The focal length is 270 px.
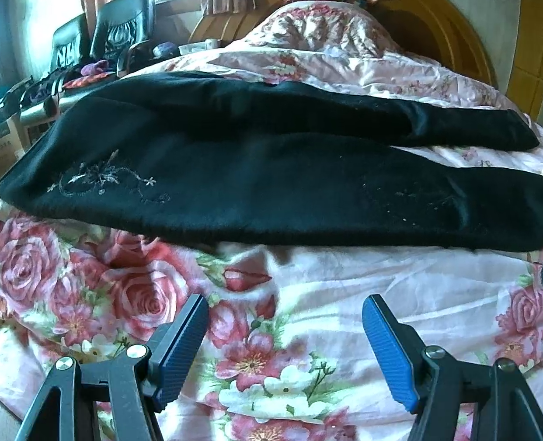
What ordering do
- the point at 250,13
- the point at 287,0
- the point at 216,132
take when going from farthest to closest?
1. the point at 250,13
2. the point at 287,0
3. the point at 216,132

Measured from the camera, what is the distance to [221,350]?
158 millimetres

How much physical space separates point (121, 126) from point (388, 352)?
0.342 meters

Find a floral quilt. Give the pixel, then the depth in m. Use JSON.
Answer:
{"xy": [317, 278], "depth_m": 0.183}

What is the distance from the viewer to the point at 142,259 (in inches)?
7.83

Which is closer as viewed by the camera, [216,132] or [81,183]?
[81,183]

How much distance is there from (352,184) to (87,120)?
1.071ft

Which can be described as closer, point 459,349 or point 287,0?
point 459,349

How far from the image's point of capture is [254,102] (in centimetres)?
33.6

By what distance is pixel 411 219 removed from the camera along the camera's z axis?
0.216 metres

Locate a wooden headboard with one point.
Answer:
[444, 12]

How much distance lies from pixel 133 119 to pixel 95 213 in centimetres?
15.1

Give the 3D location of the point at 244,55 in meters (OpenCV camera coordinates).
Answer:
(-0.071, -0.408, 0.572)

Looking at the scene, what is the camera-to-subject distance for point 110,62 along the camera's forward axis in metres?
1.305

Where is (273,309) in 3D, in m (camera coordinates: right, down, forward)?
(0.001, 0.059, 0.174)

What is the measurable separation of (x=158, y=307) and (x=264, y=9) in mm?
1851

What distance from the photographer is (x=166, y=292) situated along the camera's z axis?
18.1 centimetres

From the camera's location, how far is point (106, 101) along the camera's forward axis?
287mm

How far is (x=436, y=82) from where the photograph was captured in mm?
550
